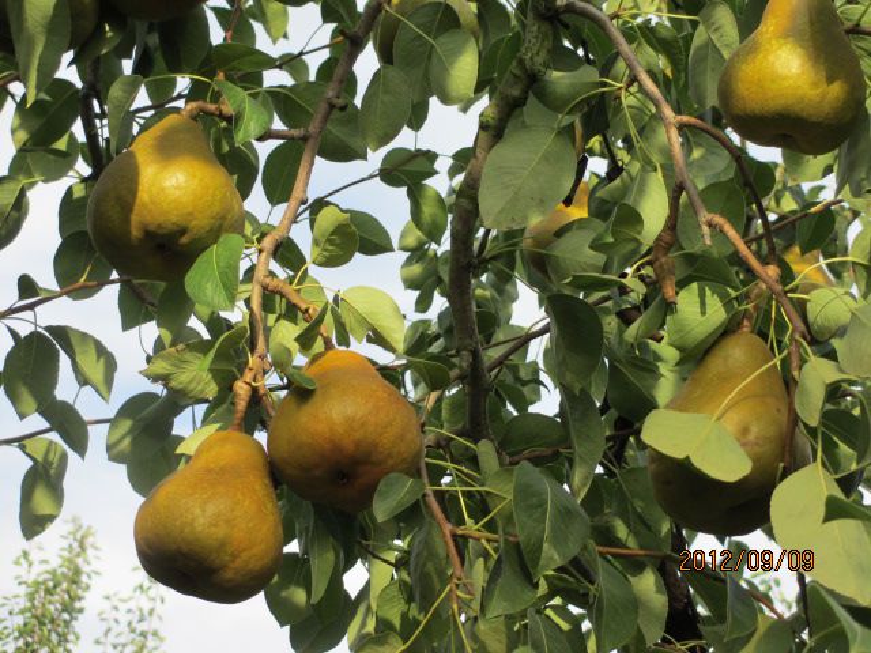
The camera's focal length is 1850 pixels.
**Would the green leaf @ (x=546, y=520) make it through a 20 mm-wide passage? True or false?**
false

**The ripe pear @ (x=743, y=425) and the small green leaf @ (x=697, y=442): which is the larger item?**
the ripe pear

